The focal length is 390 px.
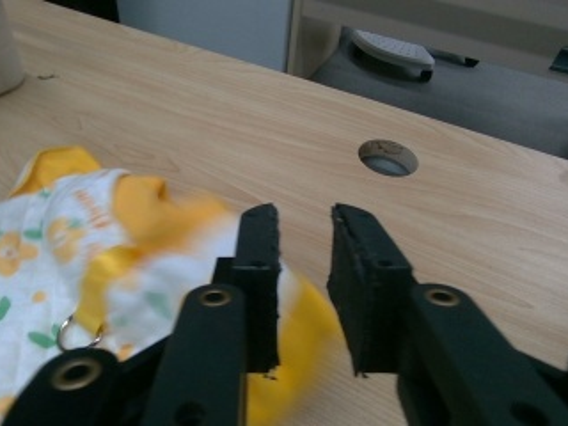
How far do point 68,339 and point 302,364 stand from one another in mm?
109

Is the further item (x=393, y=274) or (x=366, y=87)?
(x=366, y=87)

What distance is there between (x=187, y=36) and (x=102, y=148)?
1.263m

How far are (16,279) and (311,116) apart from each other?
0.259m

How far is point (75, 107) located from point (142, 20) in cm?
130.2

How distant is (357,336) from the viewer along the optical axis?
0.079 metres

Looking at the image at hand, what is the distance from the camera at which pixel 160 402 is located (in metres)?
0.047

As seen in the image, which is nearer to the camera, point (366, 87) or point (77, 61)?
point (77, 61)

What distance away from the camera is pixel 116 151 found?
0.293 metres

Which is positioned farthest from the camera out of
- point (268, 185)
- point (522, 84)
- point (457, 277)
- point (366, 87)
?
point (522, 84)

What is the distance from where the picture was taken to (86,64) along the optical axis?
385 mm

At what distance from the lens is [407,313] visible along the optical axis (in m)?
0.072

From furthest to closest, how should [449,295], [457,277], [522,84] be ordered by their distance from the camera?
[522,84]
[457,277]
[449,295]

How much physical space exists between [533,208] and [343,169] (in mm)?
142

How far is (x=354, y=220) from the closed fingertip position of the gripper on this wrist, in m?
0.025

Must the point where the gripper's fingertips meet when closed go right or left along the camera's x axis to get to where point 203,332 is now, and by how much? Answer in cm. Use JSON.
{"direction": "left", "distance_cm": 1.8}

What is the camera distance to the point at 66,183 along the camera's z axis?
22.3 cm

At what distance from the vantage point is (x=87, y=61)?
0.390 meters

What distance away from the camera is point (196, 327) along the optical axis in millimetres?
61

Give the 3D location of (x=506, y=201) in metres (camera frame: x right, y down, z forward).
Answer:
(0.167, -0.009, 0.294)

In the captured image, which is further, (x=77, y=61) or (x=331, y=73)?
(x=331, y=73)

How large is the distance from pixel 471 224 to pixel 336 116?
0.152 meters

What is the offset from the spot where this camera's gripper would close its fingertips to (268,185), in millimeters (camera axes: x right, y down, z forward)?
(-16, -26, 169)

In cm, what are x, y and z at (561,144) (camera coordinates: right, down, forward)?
(95.7, -23.6, 135.4)

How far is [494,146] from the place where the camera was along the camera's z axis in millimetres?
345

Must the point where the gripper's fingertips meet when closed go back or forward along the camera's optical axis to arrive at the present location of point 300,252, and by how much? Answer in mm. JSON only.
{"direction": "forward", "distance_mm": 129}

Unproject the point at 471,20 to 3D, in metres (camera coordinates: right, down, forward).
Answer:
(0.515, -0.530, 1.071)
